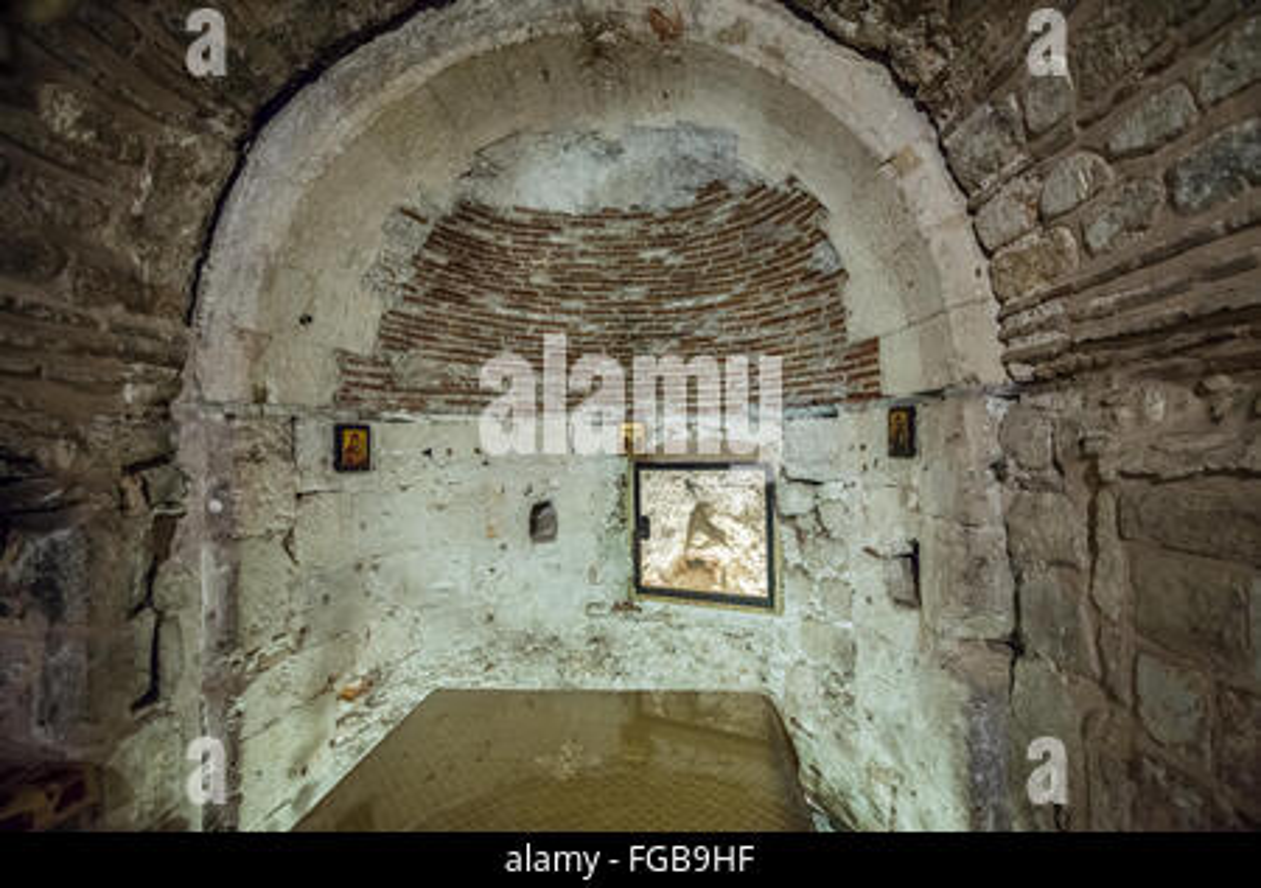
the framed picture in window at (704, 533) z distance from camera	83.5 inches.
